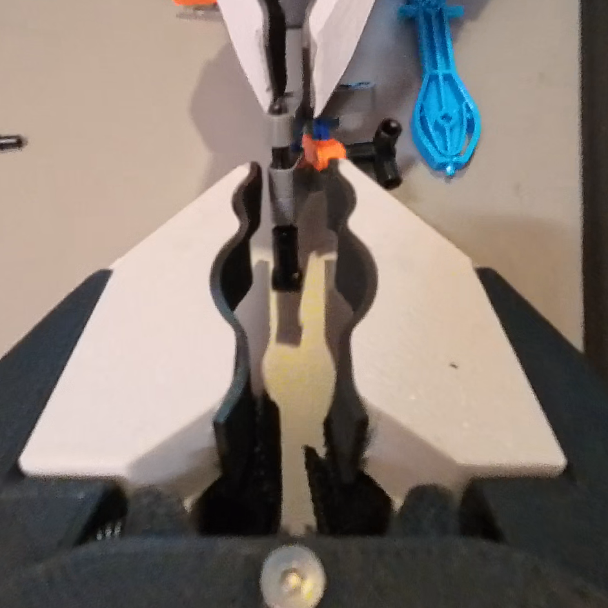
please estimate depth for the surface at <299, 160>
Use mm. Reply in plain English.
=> Around 139mm.
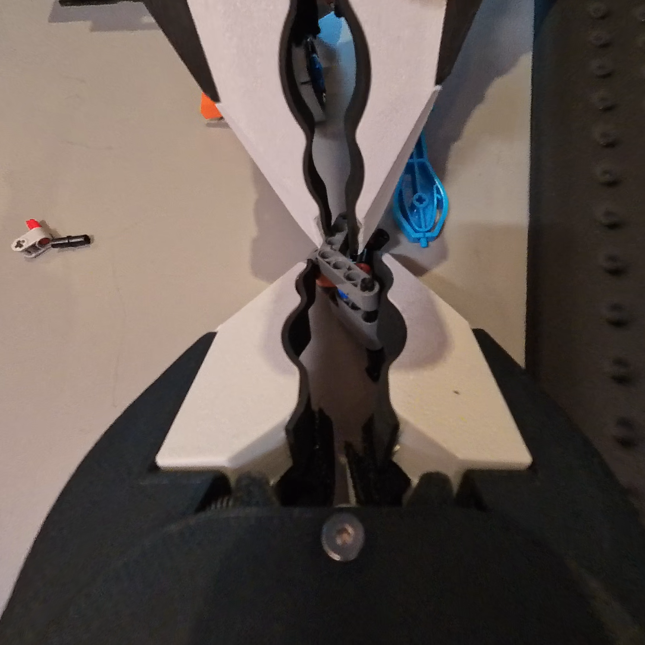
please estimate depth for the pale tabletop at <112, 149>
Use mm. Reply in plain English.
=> Around 196mm.
